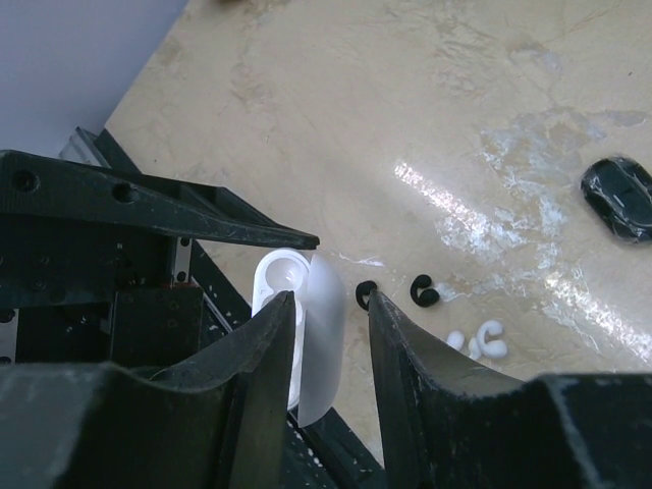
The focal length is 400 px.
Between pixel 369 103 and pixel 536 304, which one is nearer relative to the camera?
pixel 536 304

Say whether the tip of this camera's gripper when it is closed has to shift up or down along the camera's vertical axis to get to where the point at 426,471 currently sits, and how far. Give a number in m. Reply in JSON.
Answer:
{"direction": "down", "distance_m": 0.018}

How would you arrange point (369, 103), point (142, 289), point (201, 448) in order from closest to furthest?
point (201, 448) → point (142, 289) → point (369, 103)

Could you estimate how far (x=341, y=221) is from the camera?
0.387m

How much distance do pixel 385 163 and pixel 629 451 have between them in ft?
1.194

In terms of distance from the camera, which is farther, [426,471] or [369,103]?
[369,103]

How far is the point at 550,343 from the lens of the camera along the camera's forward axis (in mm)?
290

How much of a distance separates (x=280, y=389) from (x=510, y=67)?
352mm

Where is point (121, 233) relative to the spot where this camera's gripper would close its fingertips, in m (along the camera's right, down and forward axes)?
(-0.099, -0.026, 0.038)

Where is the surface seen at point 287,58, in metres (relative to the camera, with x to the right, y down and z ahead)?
(-0.054, -0.224, 0.464)

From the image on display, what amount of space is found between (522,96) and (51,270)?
353 mm

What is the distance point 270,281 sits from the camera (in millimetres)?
163

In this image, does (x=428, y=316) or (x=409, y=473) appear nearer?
(x=409, y=473)

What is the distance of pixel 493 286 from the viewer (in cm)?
31.5

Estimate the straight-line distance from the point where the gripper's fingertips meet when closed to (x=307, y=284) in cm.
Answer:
1.6

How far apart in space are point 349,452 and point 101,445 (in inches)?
13.53

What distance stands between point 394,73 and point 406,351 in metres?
0.369

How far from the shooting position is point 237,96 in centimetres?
48.8

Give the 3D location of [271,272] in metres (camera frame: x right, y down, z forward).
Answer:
(-0.025, 0.009, 0.162)

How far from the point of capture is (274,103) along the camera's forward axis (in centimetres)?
45.8

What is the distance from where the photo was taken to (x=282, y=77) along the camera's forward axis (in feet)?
1.512

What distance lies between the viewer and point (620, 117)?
0.299 meters

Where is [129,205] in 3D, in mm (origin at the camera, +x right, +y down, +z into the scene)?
(-82, -18, 159)

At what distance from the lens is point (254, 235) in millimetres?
166

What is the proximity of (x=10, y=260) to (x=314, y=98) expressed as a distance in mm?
345

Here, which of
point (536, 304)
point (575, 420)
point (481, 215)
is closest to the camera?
point (575, 420)

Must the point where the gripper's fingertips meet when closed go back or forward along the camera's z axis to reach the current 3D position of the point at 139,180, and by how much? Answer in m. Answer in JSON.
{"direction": "forward", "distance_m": 0.030}
